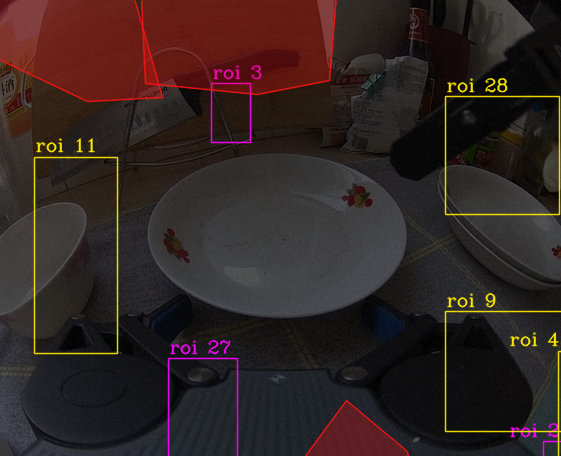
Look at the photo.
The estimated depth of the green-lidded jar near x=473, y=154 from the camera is 11.1 in.
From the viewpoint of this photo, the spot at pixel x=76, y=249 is 4.5 in away.
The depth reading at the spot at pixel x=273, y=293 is 6.0 in.
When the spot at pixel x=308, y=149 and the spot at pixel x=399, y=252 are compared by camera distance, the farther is the spot at pixel x=308, y=149.
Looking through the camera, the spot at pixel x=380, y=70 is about 12.4 in away.
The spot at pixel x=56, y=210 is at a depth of 5.6 in.
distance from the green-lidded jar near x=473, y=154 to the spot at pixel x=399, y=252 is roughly 11.0 in
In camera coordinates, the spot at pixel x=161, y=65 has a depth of 7.9 in.
